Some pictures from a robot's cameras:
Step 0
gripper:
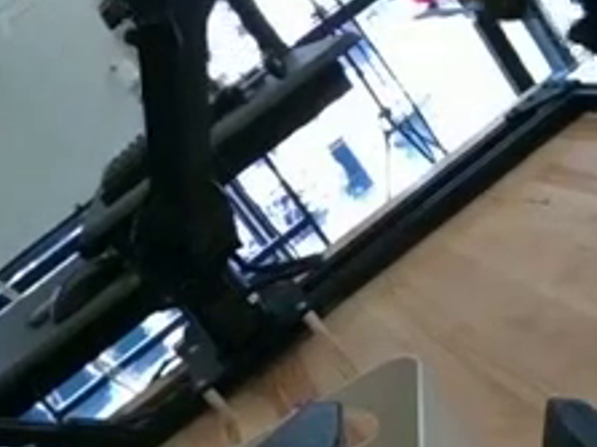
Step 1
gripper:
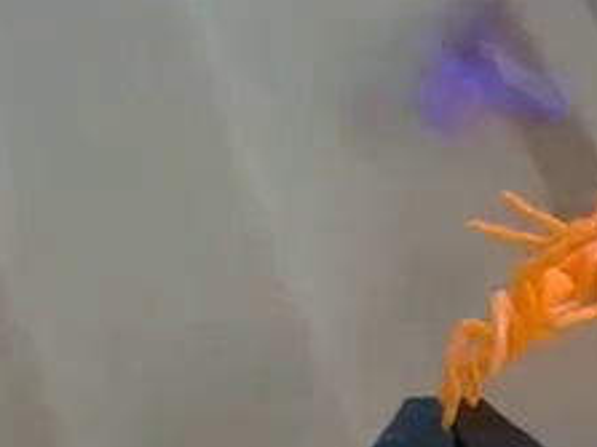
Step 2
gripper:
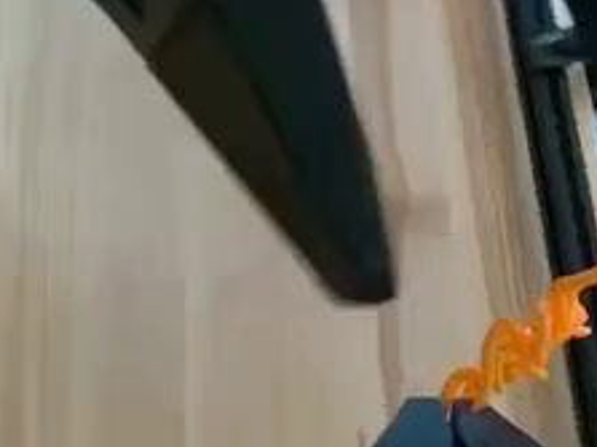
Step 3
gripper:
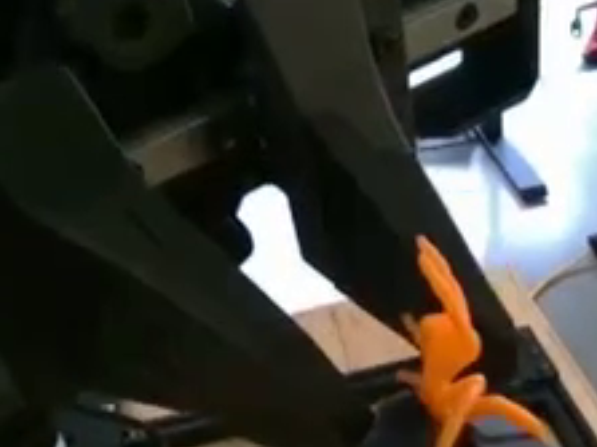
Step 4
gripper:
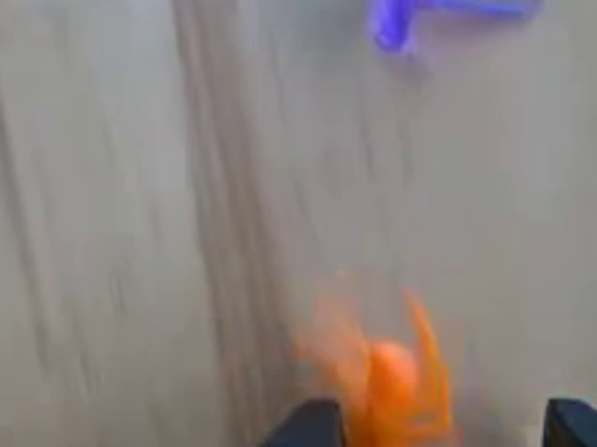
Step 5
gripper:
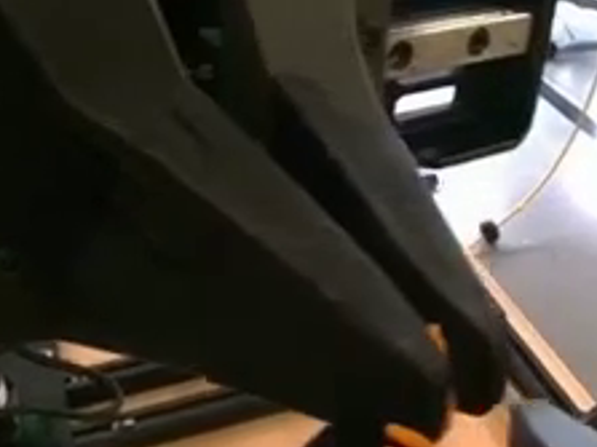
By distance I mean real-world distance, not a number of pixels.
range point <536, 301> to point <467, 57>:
198 cm
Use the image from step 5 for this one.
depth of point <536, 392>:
59 cm
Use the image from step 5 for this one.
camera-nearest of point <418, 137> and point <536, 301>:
point <418, 137>
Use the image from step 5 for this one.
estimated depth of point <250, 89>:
13 cm
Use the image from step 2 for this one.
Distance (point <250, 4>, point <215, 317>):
31 cm
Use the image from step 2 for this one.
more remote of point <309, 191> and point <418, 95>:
point <418, 95>
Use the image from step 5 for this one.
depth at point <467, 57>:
18 cm
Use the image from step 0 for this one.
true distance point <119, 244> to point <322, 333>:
56 cm
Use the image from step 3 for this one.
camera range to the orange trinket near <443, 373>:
11 cm
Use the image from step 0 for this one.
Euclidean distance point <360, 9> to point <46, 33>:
122 cm
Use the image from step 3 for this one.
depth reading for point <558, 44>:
334 cm
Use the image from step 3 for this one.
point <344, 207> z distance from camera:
14 cm
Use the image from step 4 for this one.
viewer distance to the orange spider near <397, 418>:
11 cm
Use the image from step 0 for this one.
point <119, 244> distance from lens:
123 cm
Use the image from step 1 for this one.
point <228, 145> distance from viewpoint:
15 cm
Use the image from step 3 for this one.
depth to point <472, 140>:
279 cm
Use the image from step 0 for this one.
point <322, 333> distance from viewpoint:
73 cm
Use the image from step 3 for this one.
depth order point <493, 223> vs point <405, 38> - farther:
point <493, 223>
